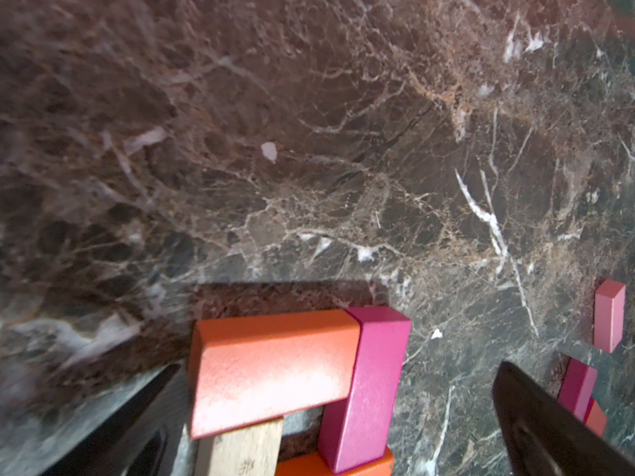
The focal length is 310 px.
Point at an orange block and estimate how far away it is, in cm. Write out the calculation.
Pixel: (272, 366)
Edge pixels: (190, 380), (353, 367)
Size in pixels = √((353 − 190)² + (380 − 367)²) = 164 px
Actual size ≈ 6.0 cm
Depth = focal length × actual size ÷ size in pixels = 310 × 6.0 ÷ 164 = 11.3 cm
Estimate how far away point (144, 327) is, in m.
0.097
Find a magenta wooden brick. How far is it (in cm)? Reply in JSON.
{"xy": [356, 421], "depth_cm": 13.1}
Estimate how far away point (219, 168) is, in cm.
10.3
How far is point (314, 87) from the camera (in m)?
0.118
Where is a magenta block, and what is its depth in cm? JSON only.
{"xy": [611, 293], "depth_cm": 30.1}
